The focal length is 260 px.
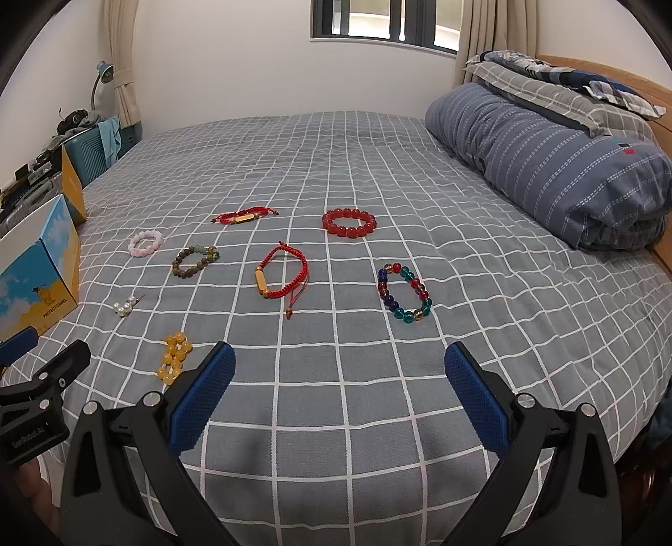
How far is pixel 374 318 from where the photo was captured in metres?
0.241

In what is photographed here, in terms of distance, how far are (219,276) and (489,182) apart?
688 millimetres

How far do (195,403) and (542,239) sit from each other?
0.478m

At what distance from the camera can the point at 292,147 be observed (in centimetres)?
76.4

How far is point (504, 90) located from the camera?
1.662 feet

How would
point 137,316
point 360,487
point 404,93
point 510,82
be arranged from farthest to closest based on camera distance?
point 404,93, point 510,82, point 137,316, point 360,487

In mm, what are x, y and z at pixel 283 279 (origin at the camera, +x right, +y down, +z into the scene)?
(-63, 6, 270)

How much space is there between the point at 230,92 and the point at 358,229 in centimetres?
115.1

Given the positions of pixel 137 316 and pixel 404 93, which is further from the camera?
pixel 404 93

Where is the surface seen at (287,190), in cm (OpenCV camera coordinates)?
(-11.0, -16.4, 48.1)

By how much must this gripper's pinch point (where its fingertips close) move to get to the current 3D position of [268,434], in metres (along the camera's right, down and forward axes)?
(-0.053, 0.074, 0.019)

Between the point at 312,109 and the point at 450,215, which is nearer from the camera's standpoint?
the point at 450,215

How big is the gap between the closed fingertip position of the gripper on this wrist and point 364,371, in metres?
0.081

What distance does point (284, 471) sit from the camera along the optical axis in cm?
12.8

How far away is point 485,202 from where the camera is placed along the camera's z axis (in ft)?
1.535

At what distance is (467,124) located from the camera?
623 millimetres

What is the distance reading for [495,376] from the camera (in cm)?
7.9

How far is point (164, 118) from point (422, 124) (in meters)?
1.327

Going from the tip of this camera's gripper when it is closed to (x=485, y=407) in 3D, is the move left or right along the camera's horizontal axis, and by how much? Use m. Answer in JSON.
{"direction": "right", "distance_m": 0.047}

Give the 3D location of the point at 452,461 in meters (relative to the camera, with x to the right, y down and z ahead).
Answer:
(0.075, 0.130, 0.132)

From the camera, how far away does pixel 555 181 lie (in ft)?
1.072

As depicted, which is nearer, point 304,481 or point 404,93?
point 304,481

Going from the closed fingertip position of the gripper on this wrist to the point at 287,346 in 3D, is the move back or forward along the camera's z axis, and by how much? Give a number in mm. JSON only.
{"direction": "forward", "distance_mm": 82}

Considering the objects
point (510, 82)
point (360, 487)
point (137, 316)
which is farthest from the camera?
point (510, 82)

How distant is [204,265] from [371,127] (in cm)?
89.8

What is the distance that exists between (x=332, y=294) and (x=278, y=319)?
0.199 ft

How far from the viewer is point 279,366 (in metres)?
0.195
